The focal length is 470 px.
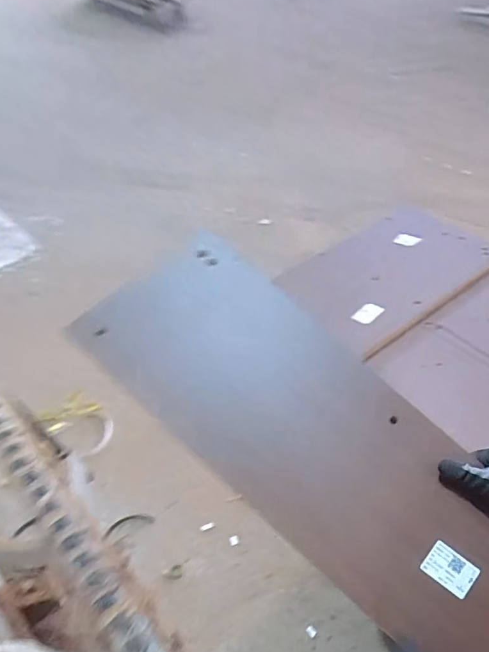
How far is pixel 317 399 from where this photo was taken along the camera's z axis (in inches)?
22.65

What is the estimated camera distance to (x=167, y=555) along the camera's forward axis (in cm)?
158.9

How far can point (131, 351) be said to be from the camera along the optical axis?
2.112ft

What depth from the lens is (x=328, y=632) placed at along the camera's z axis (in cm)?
122.6

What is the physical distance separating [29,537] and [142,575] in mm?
496

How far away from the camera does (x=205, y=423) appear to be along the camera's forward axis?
57.8 cm

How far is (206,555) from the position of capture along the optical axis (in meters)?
1.57

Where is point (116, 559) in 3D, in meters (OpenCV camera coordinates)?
(-0.423, 0.761, 1.510)

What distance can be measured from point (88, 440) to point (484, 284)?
1.74 meters

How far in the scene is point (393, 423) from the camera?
535mm

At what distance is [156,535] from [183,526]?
0.309ft

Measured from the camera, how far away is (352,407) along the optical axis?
22.12 inches

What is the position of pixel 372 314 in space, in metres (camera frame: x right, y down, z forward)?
(0.291, -0.021, 1.080)

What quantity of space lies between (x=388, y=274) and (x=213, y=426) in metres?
0.79

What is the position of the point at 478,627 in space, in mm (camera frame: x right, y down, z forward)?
(242, 315, 391)

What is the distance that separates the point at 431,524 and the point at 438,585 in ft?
0.23

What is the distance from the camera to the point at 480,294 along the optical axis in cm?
106.8
